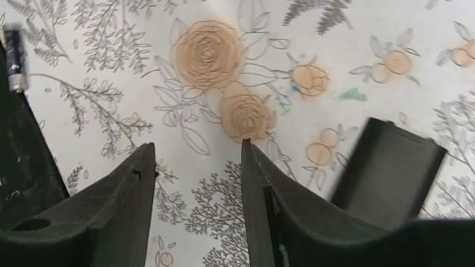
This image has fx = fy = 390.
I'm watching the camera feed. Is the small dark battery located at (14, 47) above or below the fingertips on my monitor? In the frame, the small dark battery located at (14, 47) is above the fingertips.
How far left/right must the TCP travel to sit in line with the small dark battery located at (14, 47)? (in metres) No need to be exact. That's 0.12 m left.
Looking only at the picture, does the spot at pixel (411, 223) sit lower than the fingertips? Yes.
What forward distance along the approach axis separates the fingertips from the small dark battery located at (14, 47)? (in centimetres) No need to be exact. About 10 cm.
